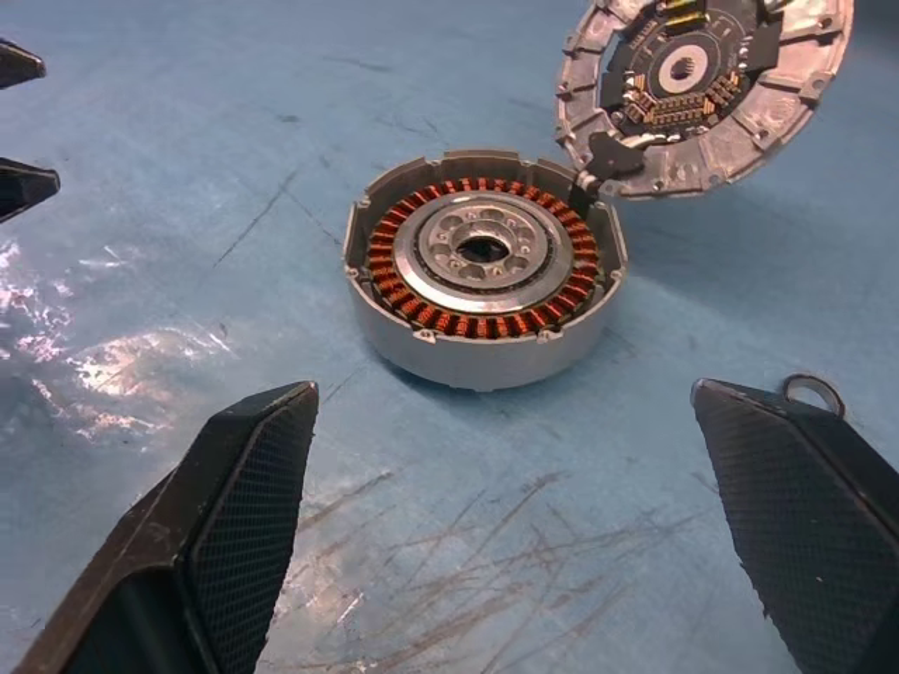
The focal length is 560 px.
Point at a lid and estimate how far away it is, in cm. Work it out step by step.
Position in the image: (681, 91)
Edge pixels: (558, 99), (819, 99)
Size in the image = 819 - 558 = 261 px
True size ~ 8.6 cm
Depth = focal length * true size / size in the image = 560 * 8.6 / 261 = 18.5 cm
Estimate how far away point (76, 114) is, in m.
0.290
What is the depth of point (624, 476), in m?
0.163
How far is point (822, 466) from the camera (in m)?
0.069
